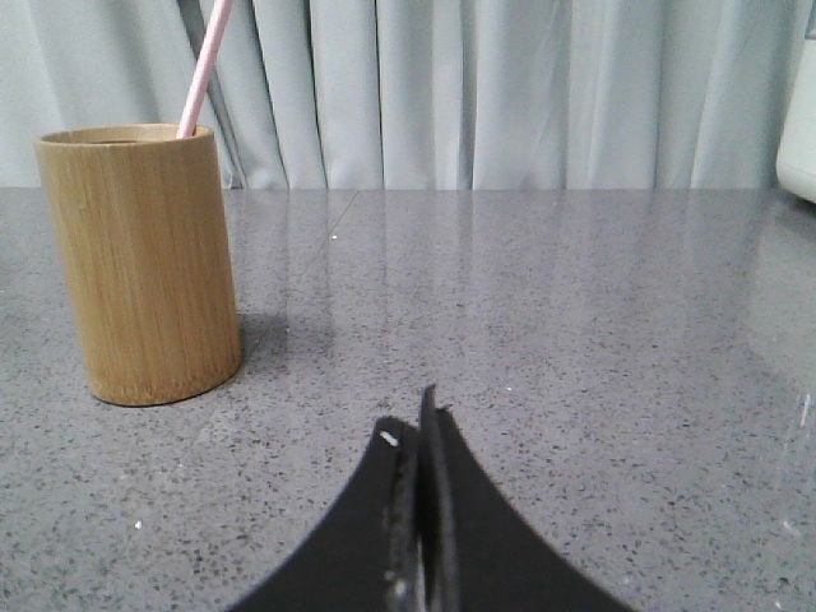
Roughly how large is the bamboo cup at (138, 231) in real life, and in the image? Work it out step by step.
True span ≈ 15.2 cm
Edge pixels: (122, 125), (166, 402)
Span in the image = √((166 − 122)² + (402 − 125)²) = 280 px
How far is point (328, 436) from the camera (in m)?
0.29
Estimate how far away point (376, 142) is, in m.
0.76
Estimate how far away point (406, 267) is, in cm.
51.1
